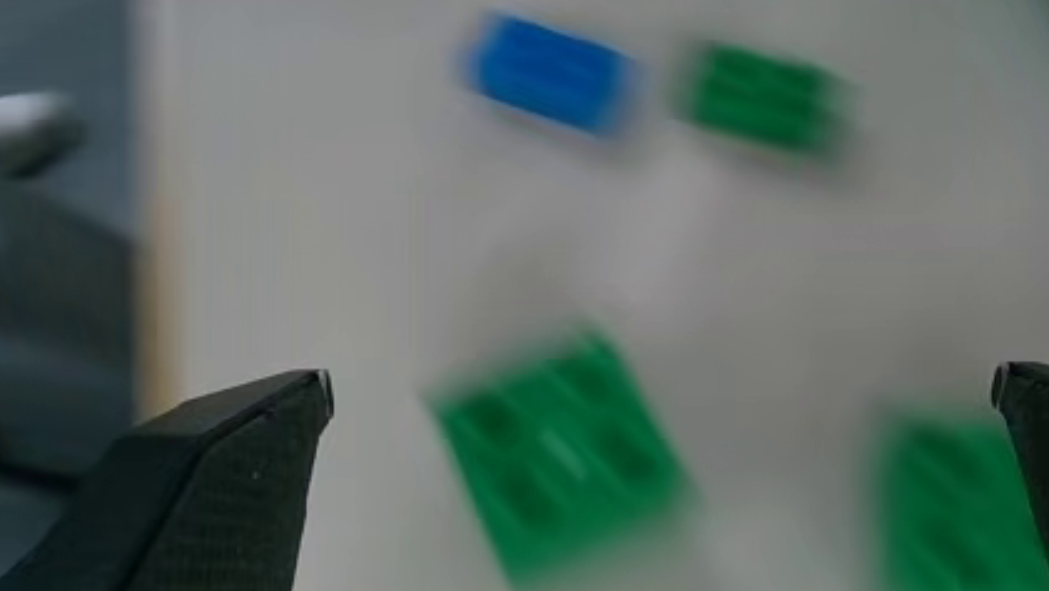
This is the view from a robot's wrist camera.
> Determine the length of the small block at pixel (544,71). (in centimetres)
about 3.3 centimetres
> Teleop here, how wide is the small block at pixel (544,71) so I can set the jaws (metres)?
about 0.019 metres
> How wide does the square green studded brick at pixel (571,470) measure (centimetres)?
about 3.1 centimetres
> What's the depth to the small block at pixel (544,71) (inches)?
about 8.2 inches
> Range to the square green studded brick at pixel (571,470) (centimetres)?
about 15.6 centimetres
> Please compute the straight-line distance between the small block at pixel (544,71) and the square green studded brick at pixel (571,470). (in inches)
about 3.6 inches
